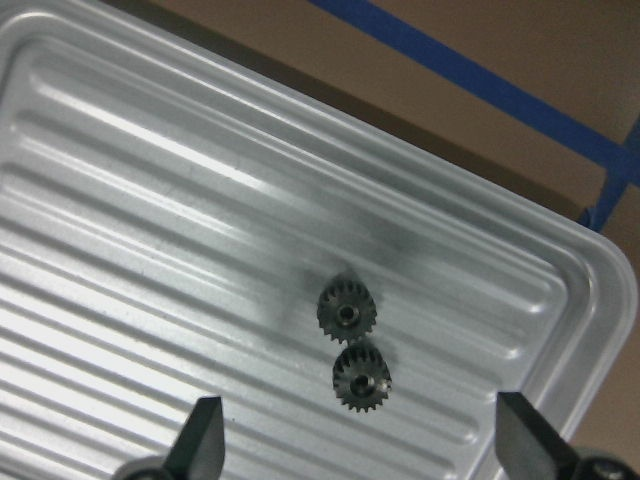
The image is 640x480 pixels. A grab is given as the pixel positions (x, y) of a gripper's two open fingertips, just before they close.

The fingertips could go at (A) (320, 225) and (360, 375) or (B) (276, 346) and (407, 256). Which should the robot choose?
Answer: B

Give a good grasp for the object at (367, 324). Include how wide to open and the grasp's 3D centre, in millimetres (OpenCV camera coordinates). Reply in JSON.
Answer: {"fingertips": [[288, 322], [400, 292]], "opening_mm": 43, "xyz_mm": [8, 25, 174]}

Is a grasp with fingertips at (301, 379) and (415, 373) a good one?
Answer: Yes

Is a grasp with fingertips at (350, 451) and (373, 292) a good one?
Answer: No

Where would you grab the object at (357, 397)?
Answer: [[303, 387], [414, 360]]

